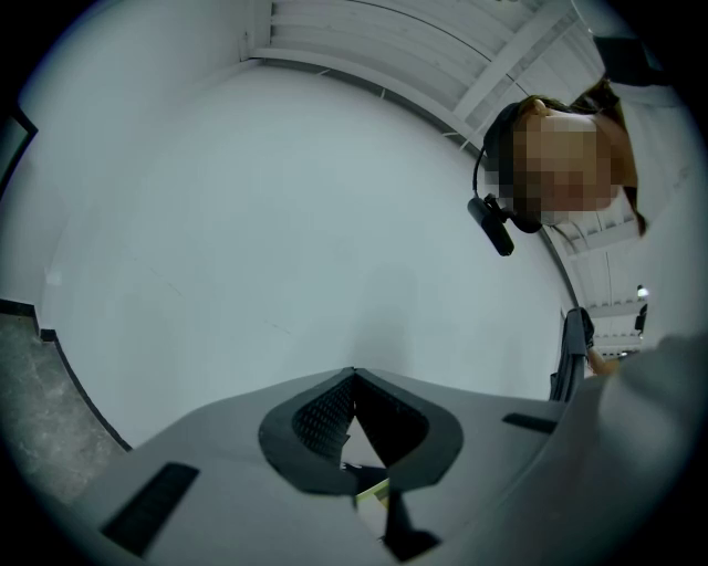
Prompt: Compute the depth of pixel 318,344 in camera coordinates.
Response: Looks like 48.6 centimetres.

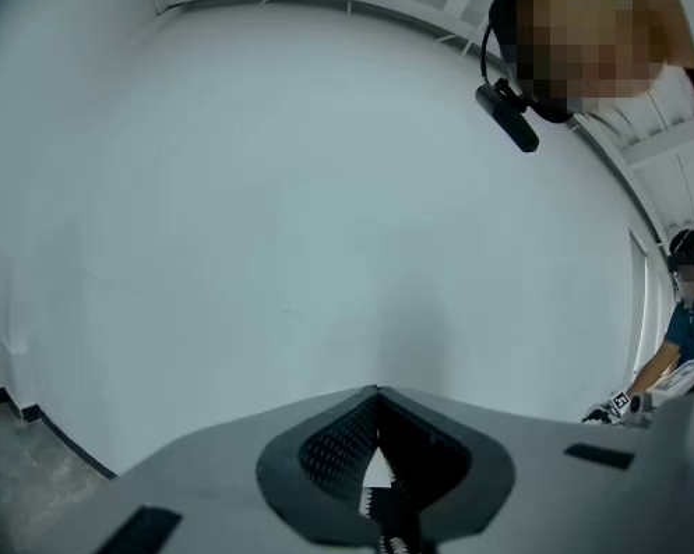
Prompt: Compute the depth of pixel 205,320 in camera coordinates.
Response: Looks like 54.6 centimetres.

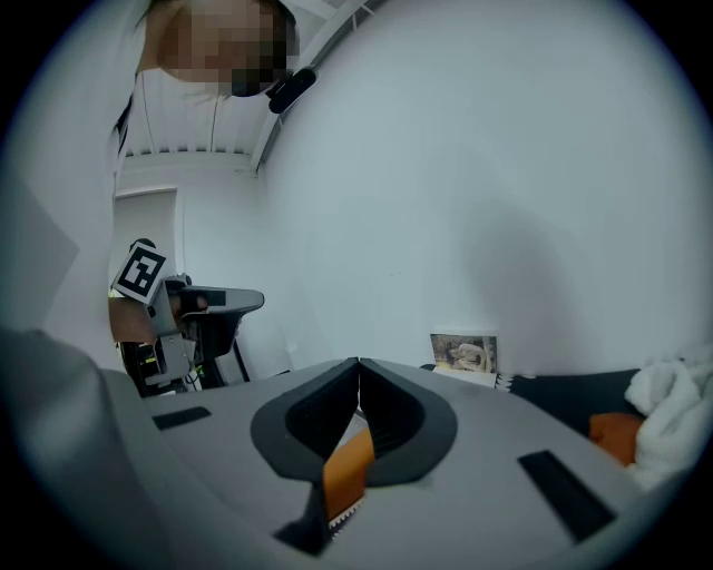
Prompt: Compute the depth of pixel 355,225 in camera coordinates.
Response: Looks like 76.4 centimetres.

